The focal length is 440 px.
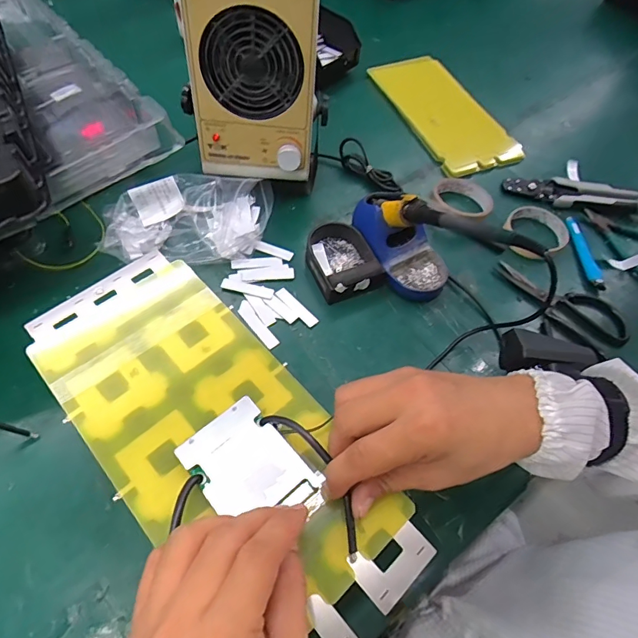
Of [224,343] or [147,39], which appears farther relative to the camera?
[147,39]

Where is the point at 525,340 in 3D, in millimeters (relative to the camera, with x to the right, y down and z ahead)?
(162, 17, 346)

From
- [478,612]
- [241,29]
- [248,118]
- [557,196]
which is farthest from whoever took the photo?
[557,196]

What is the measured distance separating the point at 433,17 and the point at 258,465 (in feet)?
3.068

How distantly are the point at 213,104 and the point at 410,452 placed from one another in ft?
1.474

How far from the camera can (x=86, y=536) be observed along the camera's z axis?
0.395 meters

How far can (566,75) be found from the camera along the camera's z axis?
0.760 m

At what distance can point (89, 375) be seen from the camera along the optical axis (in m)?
0.327

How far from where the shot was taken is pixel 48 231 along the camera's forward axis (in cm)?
55.5

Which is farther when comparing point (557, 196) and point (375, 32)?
point (375, 32)

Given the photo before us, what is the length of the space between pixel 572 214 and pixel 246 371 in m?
0.544

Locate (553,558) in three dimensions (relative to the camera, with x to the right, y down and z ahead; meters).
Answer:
(0.192, 0.196, 0.361)

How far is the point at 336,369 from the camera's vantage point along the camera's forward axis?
49.5cm

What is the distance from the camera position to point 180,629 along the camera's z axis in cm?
18.8

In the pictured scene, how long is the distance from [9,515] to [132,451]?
0.206 meters

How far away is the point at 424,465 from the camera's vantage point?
26.4cm

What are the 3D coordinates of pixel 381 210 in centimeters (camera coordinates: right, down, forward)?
(7.4, -12.9, 52.5)

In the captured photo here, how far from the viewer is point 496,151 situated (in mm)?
706

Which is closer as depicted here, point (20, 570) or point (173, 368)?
point (173, 368)

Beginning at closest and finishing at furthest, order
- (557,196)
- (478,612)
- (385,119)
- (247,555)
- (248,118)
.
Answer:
(247,555) → (478,612) → (248,118) → (557,196) → (385,119)

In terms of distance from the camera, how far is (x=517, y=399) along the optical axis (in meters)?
0.285

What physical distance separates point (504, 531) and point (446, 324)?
0.959ft

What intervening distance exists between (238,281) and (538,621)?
42.9cm
